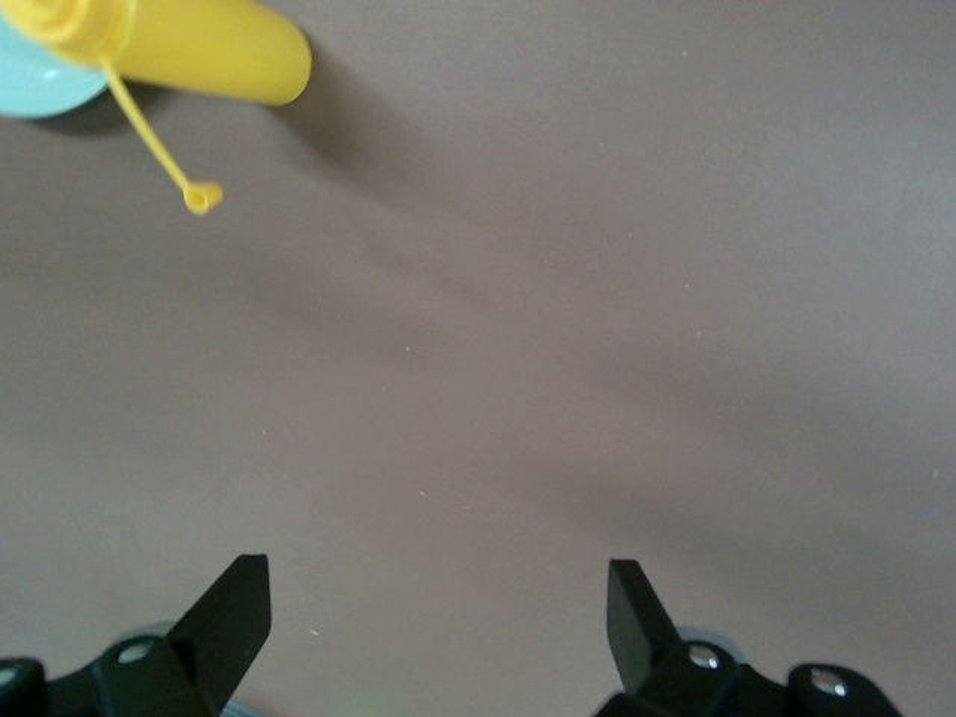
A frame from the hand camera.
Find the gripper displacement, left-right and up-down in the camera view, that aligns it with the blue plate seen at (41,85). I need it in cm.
left: 25.0, up: 20.2
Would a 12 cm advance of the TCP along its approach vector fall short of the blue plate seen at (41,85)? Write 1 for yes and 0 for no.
1
